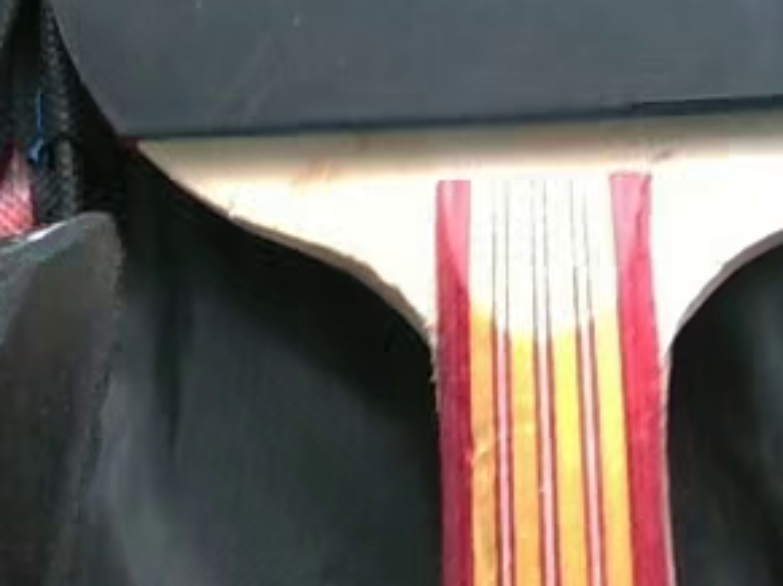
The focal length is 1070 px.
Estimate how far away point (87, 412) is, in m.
0.090
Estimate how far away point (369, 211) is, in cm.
13.5
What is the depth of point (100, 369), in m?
0.095
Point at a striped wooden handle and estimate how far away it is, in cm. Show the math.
Position in the image: (547, 490)
Opposite edges: (443, 479), (664, 478)
Apparent size = sqrt((664 - 443)^2 + (479 - 478)^2) = 221 px
Real size: about 2.4 cm
Depth = focal length * real size / apparent size = 1070 * 2.4 / 221 = 11.6 cm
